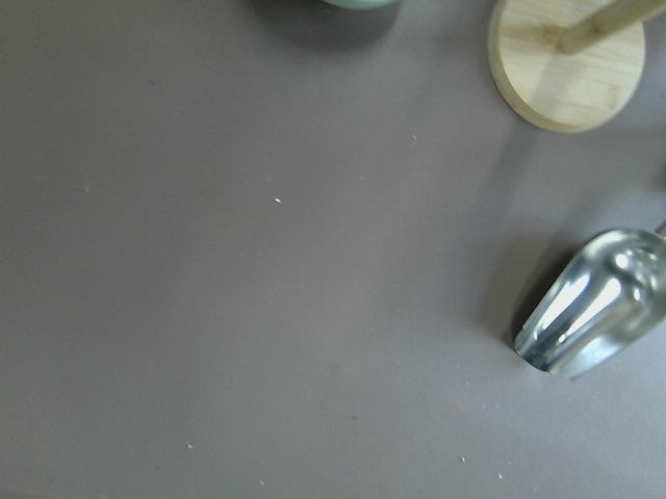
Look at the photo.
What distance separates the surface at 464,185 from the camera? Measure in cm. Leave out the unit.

41.0

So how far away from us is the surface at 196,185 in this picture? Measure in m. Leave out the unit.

0.369

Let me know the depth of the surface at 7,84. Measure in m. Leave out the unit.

0.343

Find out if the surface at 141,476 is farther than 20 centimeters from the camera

Yes.

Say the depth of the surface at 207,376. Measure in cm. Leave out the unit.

37.3

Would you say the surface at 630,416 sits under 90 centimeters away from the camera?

Yes.

